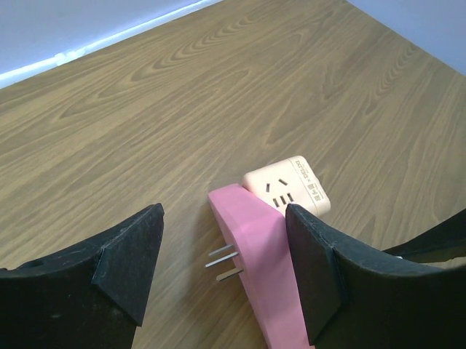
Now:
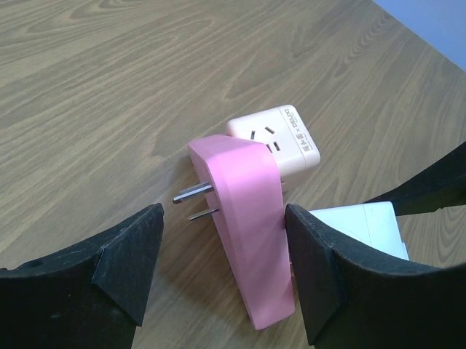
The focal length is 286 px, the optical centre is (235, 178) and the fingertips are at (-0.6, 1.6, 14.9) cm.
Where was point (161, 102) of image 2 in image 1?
[210, 152]
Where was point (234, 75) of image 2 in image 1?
[273, 121]
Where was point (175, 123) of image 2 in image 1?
[223, 171]
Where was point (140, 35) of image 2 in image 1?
[188, 90]
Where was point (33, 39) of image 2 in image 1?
[103, 103]
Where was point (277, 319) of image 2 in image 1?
out of view
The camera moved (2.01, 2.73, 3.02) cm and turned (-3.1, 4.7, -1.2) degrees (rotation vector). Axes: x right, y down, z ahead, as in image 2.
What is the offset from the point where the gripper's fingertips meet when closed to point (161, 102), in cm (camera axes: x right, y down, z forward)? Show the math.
Same point in image 1: (210, 152)
Lens distortion: small
With the camera's turn undone = (210, 152) rotated by (3.1, -4.7, 1.2) degrees = (187, 135)
Disparity in y = 135 - 102 = 33 px
Pixels from centre = 135 - 178 = -43 px
Depth = (focal length · move down - pixels from centre · move ahead) / disparity = (286 · 2.73 - (-43) · 3.02) / 33 = (780.78 - (-129.86)) / 33 = 910.64 / 33 = 27.6 cm
Right of the camera = (x - centre x) · depth / focal length = (161 - 235) · 27.6 / 286 = -7.1 cm
Down from the camera = (y - centre y) · depth / focal length = (102 - 178) · 27.6 / 286 = -7.3 cm
From the fingertips = (right, down, depth) - fingertips = (-7.1, -7.3, 27.6) - (-0.6, 1.6, 14.9) = (-6.5, -8.9, 12.7) cm
Would the fingertips close on that exact spot? no
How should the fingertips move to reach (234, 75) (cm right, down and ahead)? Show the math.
Same point in image 1: (273, 121)
Lens distortion: small
With the camera's turn undone = (273, 121) rotated by (3.1, -4.7, 1.2) degrees = (251, 106)
Disparity in y = 106 - 75 = 31 px
Pixels from centre = 106 - 178 = -72 px
Depth = (focal length · move down - pixels from centre · move ahead) / disparity = (286 · 2.73 - (-72) · 3.02) / 31 = (780.78 - (-217.44)) / 31 = 998.22 / 31 = 32.2 cm
Right of the camera = (x - centre x) · depth / focal length = (234 - 235) · 32.2 / 286 = -0.1 cm
Down from the camera = (y - centre y) · depth / focal length = (75 - 178) · 32.2 / 286 = -11.6 cm
From the fingertips = (right, down, depth) - fingertips = (-0.1, -11.6, 32.2) - (-0.6, 1.6, 14.9) = (0.5, -13.2, 17.3) cm
Would the fingertips close on that exact spot? no
